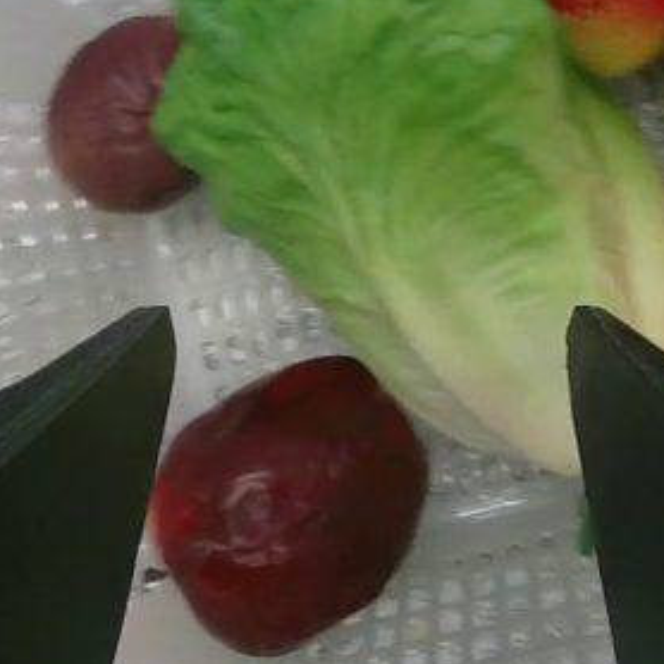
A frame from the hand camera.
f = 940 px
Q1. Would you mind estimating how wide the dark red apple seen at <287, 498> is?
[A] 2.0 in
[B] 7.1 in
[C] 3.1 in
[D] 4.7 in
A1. C

